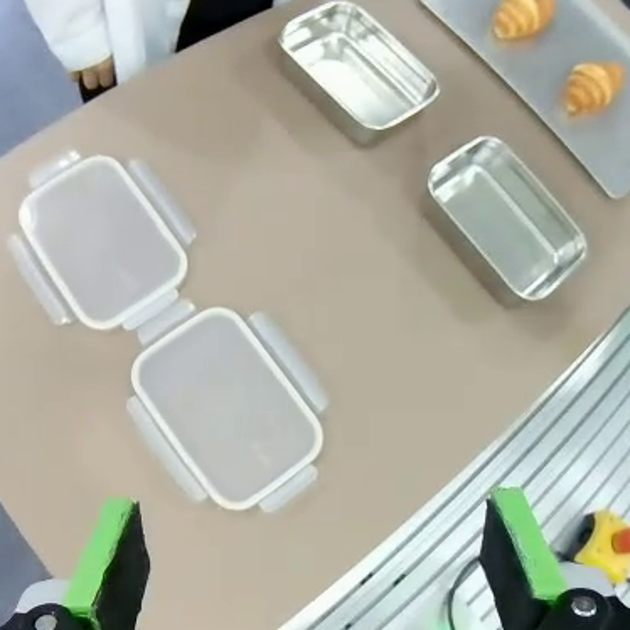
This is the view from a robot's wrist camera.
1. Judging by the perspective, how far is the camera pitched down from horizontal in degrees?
71
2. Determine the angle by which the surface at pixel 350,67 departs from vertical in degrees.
87
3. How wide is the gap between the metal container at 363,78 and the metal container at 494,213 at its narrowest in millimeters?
66
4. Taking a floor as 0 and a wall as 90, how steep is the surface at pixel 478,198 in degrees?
2
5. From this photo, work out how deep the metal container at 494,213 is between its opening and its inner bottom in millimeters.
51
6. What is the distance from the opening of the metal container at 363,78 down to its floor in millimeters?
51
